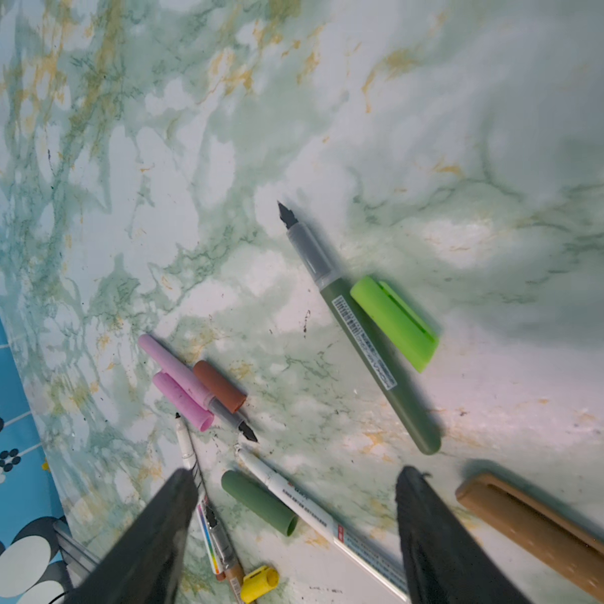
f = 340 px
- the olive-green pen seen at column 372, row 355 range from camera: 14.4 cm
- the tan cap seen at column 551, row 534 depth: 11.9 cm
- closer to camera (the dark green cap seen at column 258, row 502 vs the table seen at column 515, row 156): the table
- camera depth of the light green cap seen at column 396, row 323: 13.5 cm
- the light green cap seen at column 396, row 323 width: 1.4 cm
